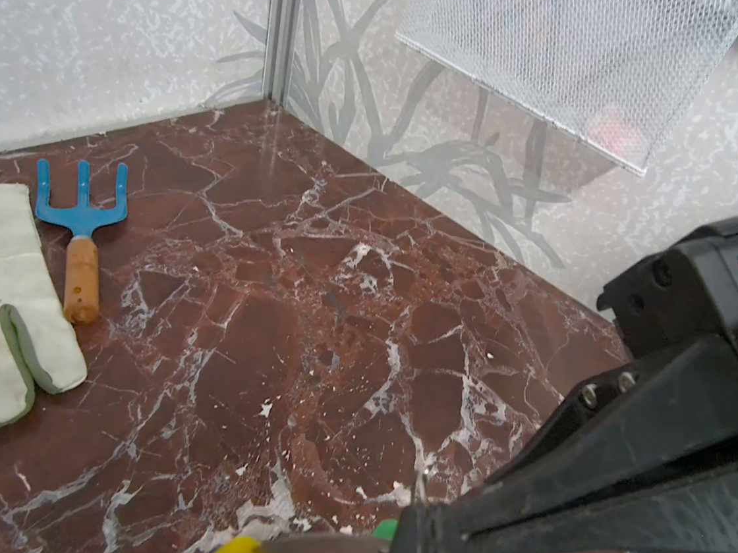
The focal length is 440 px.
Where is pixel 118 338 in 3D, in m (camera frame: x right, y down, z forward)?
(-0.201, 0.048, 0.397)

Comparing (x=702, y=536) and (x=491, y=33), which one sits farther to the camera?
(x=491, y=33)

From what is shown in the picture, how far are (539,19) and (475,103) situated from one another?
145 mm

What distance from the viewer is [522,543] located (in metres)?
0.098

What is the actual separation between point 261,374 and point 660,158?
541 mm

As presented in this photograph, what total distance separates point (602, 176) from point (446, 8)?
30.0 cm

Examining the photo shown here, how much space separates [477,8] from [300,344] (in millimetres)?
453

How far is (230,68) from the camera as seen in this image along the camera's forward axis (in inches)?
29.71

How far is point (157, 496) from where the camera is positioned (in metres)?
0.319

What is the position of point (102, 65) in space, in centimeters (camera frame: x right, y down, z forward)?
(-32.4, -24.5, 60.3)

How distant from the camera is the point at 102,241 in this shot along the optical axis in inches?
18.38

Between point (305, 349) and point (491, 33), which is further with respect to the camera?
point (491, 33)

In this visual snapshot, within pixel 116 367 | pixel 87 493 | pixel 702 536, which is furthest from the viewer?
pixel 116 367

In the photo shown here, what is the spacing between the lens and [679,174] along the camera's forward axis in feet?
1.736

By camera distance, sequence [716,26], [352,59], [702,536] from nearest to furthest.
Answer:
1. [702,536]
2. [716,26]
3. [352,59]

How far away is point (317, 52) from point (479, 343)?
21.53 inches

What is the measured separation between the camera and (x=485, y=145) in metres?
0.665

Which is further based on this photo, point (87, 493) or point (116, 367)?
point (116, 367)

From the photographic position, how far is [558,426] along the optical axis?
0.452 feet

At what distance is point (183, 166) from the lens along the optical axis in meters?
0.589

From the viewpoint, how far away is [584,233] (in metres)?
0.628

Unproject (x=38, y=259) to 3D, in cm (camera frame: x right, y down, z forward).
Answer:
(-27.9, -1.4, 42.5)

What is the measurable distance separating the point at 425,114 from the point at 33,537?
63.3 centimetres
